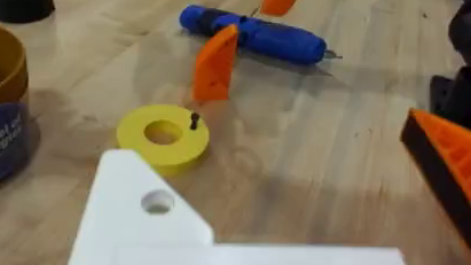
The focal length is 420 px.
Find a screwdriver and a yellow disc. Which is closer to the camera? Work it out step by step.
Screwdriver: pixel (279, 41), depth ≈ 54.7 cm
Yellow disc: pixel (157, 133), depth ≈ 41.6 cm
Depths: 41.6 < 54.7
Closer to the camera: yellow disc
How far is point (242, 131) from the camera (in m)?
0.438
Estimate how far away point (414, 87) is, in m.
0.549
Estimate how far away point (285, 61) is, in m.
0.568
